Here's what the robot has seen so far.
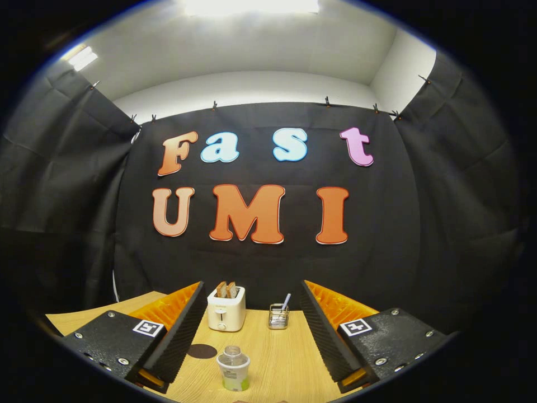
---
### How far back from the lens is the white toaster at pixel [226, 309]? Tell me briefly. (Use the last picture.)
0.466 metres, roughly.

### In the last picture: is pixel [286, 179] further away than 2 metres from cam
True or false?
False.

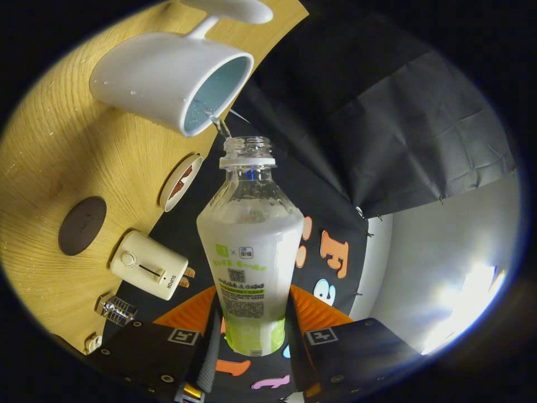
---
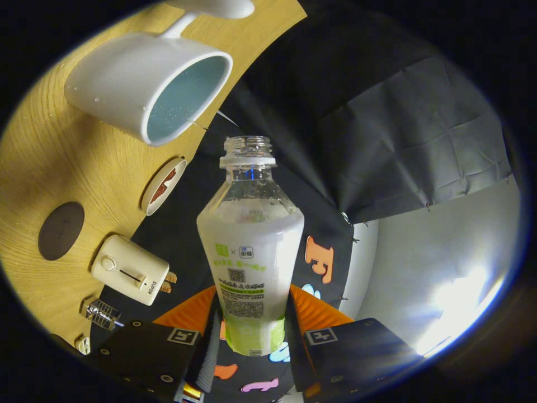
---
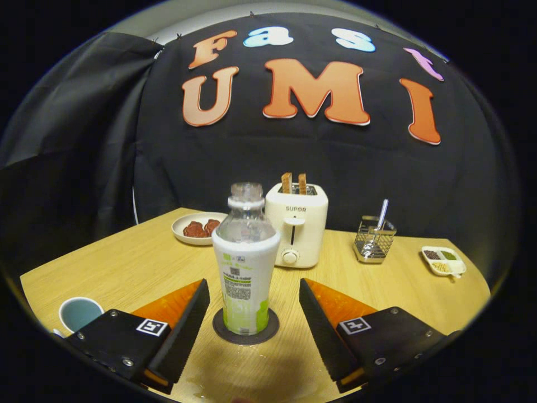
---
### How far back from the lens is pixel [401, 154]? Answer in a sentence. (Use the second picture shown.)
It's 0.883 metres away.

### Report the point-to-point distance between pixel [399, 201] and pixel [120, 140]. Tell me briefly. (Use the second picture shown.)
Close to 1.664 metres.

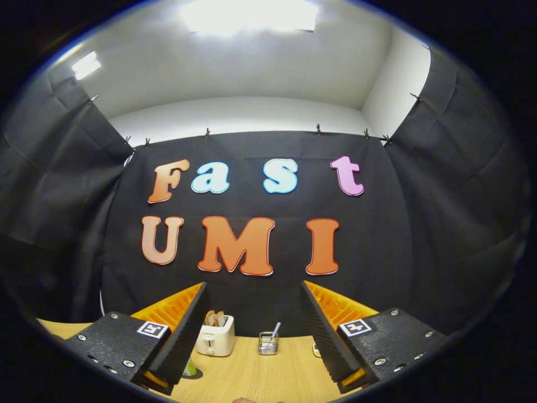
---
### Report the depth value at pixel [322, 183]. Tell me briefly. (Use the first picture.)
Roughly 0.833 metres.

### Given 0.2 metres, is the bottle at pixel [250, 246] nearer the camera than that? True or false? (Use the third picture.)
True.

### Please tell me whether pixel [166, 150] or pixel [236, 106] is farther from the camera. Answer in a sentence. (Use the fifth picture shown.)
The more distant is pixel [236, 106].

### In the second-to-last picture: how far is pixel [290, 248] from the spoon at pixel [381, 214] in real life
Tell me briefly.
Around 0.256 metres.

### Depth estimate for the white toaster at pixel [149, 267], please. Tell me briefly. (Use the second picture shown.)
Roughly 0.262 metres from the viewpoint.

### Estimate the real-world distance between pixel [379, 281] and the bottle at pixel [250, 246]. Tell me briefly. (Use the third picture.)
approx 2.753 metres

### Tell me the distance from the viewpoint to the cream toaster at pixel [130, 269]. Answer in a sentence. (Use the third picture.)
The depth is 0.232 metres.

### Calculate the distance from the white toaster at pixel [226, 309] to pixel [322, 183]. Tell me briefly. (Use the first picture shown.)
About 0.712 metres apart.

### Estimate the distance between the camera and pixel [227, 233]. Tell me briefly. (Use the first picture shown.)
Roughly 0.802 metres.

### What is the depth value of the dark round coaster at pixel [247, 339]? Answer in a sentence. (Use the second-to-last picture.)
Its depth is about 0.158 metres.

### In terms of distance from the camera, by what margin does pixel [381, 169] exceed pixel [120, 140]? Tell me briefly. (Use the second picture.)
0.902 metres, approximately.

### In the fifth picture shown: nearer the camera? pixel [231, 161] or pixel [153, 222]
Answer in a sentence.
That's pixel [153, 222].

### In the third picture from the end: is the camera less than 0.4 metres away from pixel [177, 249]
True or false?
False.

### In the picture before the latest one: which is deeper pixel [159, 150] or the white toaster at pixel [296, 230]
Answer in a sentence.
It would be pixel [159, 150].

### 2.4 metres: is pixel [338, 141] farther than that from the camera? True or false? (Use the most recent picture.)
False.

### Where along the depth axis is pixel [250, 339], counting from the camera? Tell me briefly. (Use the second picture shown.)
Depth: 0.100 metres.

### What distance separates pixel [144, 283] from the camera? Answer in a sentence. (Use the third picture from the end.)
The depth is 0.242 metres.

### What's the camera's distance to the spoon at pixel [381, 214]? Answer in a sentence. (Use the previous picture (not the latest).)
The spoon at pixel [381, 214] sits about 0.384 metres away.

